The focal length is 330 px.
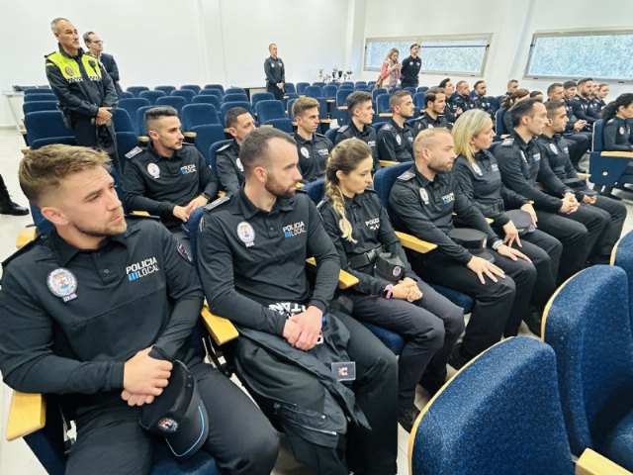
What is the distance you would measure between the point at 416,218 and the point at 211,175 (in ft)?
4.85

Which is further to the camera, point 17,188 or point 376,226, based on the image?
point 17,188

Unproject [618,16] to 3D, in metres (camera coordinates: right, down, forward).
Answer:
(5.70, -4.17, 6.29)

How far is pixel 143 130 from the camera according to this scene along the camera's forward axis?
4168 mm

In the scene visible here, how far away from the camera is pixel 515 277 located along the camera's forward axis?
1792mm

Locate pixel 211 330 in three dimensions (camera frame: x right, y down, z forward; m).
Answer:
(-0.36, 0.31, 1.13)

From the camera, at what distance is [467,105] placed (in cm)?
589

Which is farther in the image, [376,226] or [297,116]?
[297,116]

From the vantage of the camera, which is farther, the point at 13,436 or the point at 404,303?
the point at 404,303

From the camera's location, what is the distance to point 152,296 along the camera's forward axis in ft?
3.59

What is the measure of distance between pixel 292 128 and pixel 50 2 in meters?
6.64

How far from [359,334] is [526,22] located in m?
9.20

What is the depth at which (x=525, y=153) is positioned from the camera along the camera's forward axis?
250cm

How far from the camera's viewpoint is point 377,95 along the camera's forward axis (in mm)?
5859

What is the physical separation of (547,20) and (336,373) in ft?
30.4

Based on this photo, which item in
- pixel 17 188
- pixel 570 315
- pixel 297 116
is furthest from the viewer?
pixel 17 188

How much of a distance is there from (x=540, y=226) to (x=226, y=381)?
2.33 meters

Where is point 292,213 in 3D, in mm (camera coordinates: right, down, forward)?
(-101, -101, 1396)

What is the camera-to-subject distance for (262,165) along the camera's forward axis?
132cm

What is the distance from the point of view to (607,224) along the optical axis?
7.97 ft

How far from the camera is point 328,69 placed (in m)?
10.8

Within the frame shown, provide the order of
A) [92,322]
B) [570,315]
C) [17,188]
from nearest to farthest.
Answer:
[570,315]
[92,322]
[17,188]

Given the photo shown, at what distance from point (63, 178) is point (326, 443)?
1.08 m
